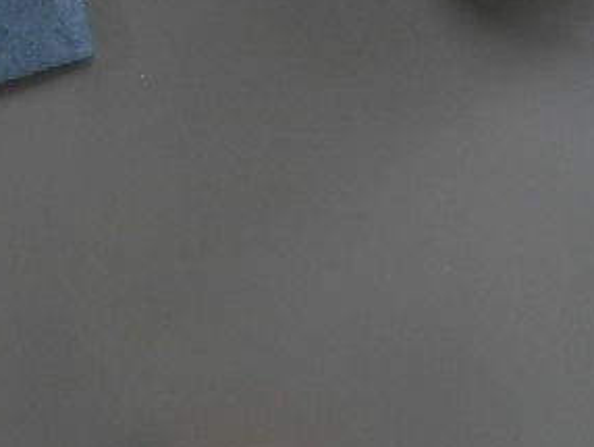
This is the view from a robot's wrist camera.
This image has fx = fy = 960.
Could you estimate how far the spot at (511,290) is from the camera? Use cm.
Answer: Looks like 33.1 cm.
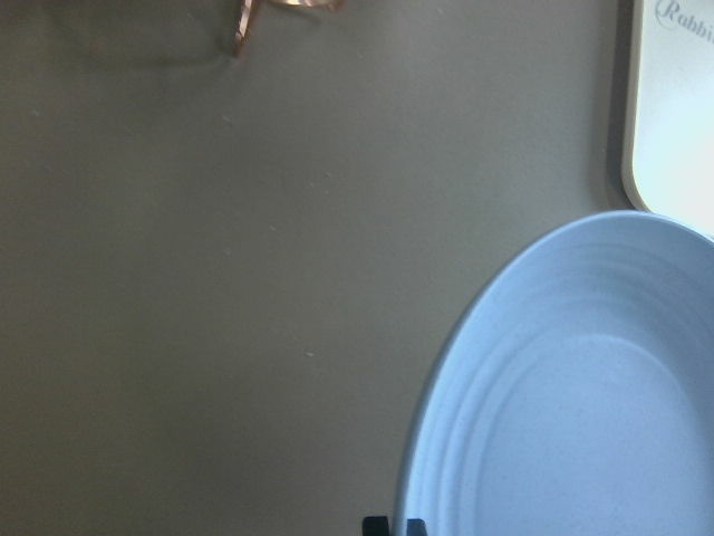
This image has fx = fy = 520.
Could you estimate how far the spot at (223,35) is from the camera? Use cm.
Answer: Looks like 25.5 cm.
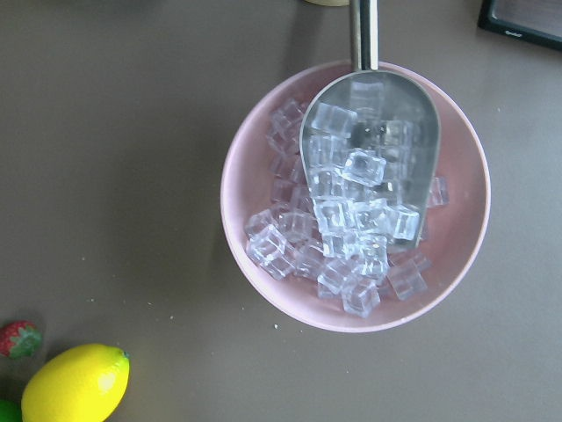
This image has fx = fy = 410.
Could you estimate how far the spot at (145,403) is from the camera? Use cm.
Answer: Looks like 38.0 cm.
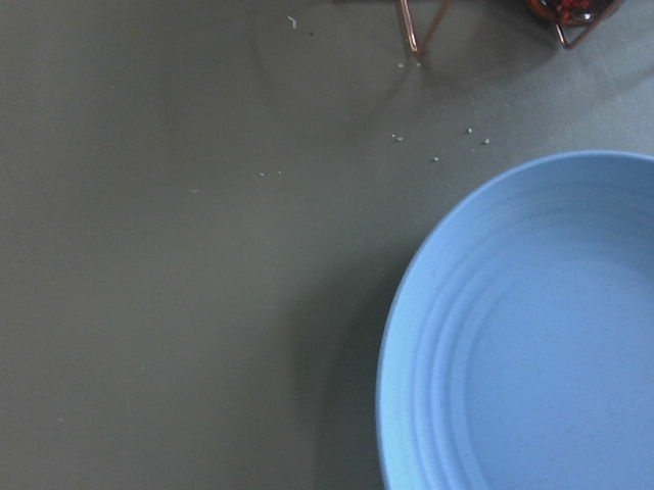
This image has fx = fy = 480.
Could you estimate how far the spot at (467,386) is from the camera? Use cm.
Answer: Looks like 21.1 cm.
